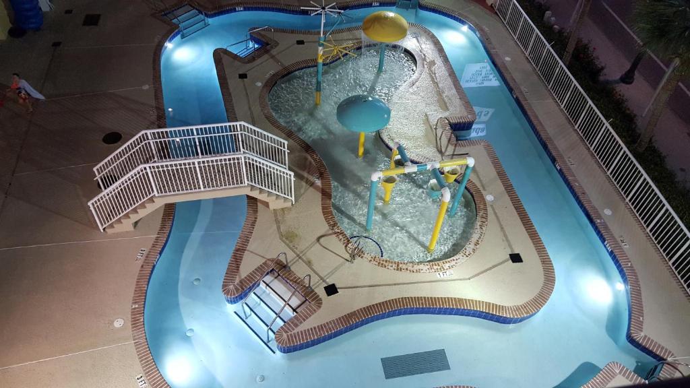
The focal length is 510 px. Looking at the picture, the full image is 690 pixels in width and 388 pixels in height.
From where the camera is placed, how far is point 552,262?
13391mm

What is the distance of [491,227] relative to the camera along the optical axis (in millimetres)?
13727

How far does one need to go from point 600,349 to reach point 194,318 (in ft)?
30.9

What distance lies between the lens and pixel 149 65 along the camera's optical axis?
17.4 meters

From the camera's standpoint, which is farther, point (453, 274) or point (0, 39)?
point (0, 39)

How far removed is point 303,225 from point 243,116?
4693 millimetres

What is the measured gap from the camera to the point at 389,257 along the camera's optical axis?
1313cm

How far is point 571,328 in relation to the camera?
12172 millimetres

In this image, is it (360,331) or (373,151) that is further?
(373,151)

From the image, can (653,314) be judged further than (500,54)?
No

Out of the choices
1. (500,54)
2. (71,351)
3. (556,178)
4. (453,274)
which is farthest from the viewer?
(500,54)

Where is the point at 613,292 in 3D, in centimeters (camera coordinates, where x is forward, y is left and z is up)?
(1288, -673, -248)

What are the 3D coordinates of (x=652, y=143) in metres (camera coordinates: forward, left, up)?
(17.11, -10.25, 1.70)

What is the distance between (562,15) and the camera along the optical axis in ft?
75.5

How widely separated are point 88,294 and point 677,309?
44.9 ft

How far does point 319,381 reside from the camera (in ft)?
36.2

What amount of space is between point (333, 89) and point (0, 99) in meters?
10.2

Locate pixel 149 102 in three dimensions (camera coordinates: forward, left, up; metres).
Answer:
(16.00, 6.08, 2.84)

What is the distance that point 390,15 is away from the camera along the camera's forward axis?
1605 centimetres

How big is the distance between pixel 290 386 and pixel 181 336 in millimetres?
2733

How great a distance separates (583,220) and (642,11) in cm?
582

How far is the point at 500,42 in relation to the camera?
20.0 m

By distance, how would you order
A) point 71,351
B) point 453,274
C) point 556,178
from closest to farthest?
1. point 71,351
2. point 453,274
3. point 556,178
